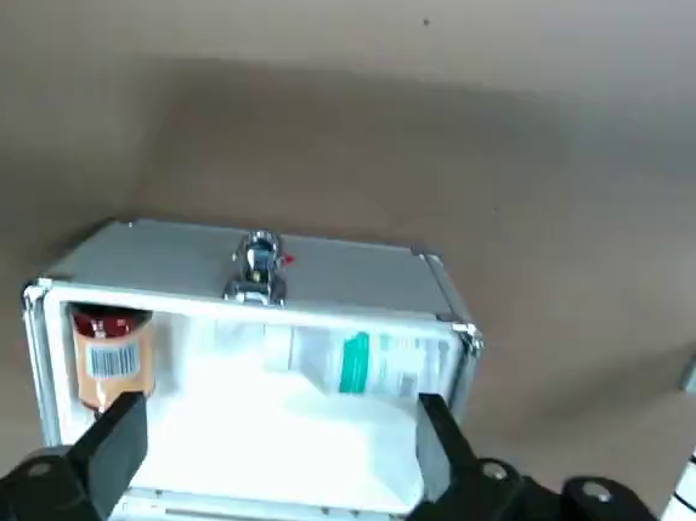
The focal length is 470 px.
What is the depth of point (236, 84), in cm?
32.1
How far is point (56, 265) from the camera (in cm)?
26.8
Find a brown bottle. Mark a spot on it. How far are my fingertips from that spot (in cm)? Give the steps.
Where the fingertips would meet: pixel (284, 401), depth ≈ 15.6 cm
Brown bottle: pixel (114, 335), depth ≈ 26.0 cm
Ahead = object depth - fingertip depth = 26.0 - 15.6 = 10.4 cm
Right of the fingertips ≈ -9.9 cm
Down from the fingertips ≈ -0.2 cm
Distance = sqrt(ahead^2 + right^2 + down^2) = sqrt(10.4^2 + (-9.9)^2 + (-0.2)^2) = 14.4 cm
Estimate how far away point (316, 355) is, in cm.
26.3
